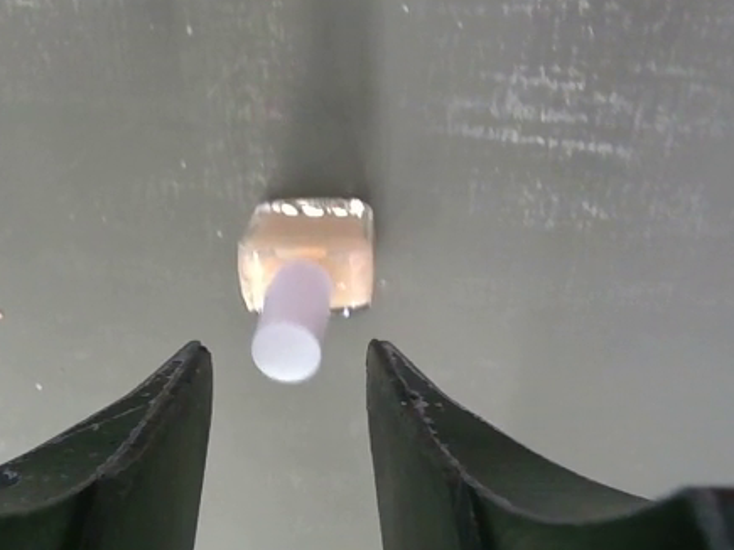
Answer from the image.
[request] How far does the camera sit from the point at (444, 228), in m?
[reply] 0.198
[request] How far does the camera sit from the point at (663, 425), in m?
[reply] 0.227
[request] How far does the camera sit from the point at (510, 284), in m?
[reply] 0.206
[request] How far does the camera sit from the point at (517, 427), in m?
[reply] 0.231
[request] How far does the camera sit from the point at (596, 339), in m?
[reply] 0.214
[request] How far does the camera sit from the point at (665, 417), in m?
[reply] 0.226
